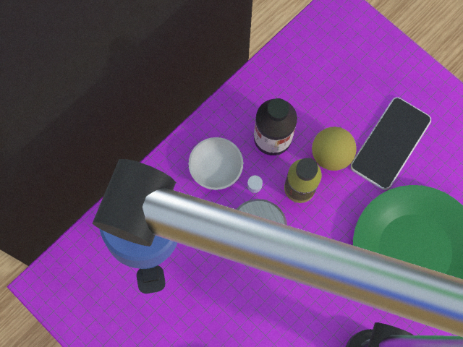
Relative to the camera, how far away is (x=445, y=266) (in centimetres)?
108.5

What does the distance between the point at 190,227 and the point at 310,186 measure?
493 millimetres

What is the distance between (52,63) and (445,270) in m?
0.67

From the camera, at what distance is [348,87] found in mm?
1166

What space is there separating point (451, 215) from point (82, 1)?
63.1 cm

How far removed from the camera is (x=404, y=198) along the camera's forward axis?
1102 millimetres

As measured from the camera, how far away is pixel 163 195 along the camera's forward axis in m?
0.58

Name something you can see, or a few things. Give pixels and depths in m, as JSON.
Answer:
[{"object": "bowl", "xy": [215, 163], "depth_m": 1.126}, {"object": "cap", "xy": [255, 183], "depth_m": 1.101}]

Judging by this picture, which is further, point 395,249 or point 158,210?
point 395,249

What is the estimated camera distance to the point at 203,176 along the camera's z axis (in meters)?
1.12

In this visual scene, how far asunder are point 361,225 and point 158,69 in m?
0.58

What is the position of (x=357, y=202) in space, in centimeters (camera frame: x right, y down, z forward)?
(19.3, 4.4, 111.5)

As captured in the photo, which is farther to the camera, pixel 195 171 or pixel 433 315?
pixel 195 171

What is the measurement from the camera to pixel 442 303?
50.8 centimetres

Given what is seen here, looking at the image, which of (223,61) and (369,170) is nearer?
(369,170)

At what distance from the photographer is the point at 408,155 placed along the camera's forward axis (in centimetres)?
112.7

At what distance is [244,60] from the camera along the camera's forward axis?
6.082ft

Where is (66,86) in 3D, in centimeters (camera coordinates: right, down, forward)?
(-27.3, -14.4, 120.6)
